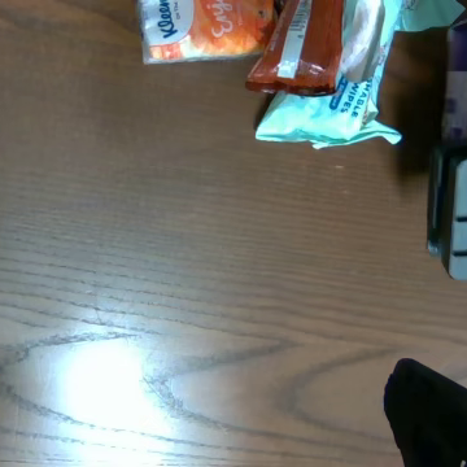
Is the robot's tool lined up with the orange wrapper at x=196, y=30, allowing 2 inches of error?
A: Yes B: No
-> B
Distance from the jaw tips to the orange wrapper at x=196, y=30 along the approach axis?
A: 2.4 inches B: 11.7 inches C: 6.9 inches D: 4.1 inches
-> C
